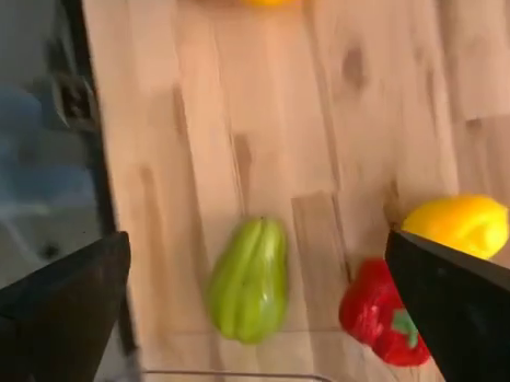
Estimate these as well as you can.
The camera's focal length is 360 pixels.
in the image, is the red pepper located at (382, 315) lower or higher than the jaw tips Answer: Lower
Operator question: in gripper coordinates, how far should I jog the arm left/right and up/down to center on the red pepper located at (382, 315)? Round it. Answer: Right by 9 centimetres, down by 11 centimetres
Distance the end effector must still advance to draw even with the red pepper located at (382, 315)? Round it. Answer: About 9 centimetres
